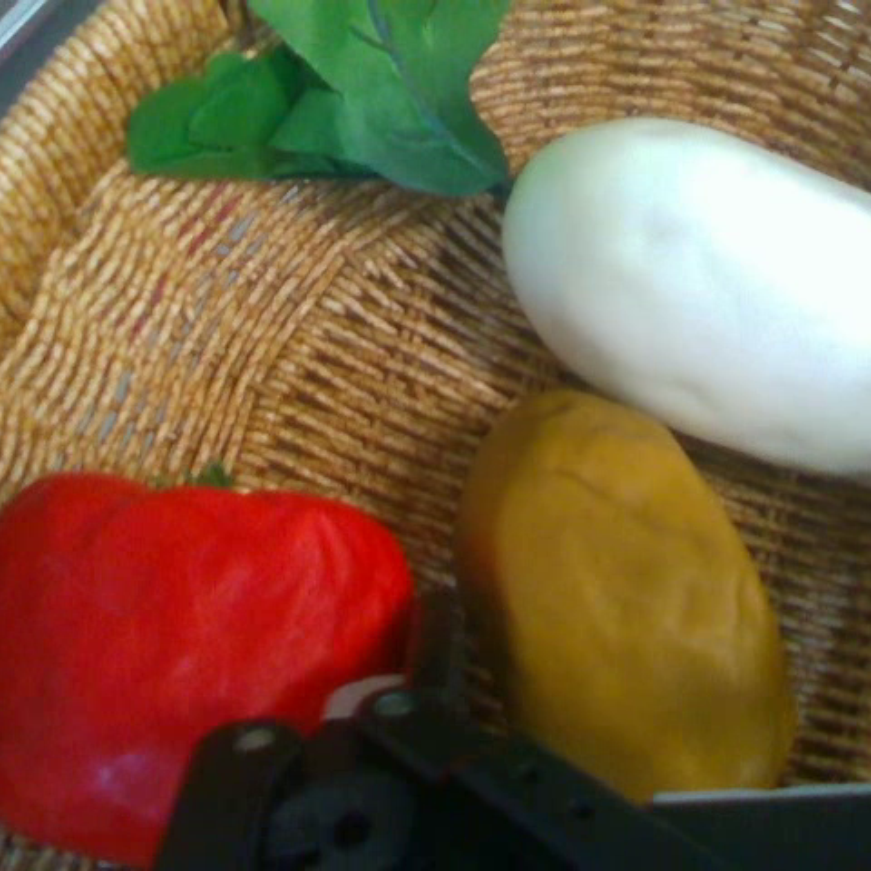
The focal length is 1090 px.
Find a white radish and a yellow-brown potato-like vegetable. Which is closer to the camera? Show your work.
White radish: pixel (770, 300), depth ≈ 20.9 cm
Yellow-brown potato-like vegetable: pixel (625, 581), depth ≈ 18.8 cm
Compare the depths: 18.8 < 20.9
Answer: yellow-brown potato-like vegetable
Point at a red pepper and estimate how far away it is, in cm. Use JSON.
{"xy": [155, 655], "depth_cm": 16.8}
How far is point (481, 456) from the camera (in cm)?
21.7
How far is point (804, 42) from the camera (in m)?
0.258
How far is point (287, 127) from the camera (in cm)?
22.3
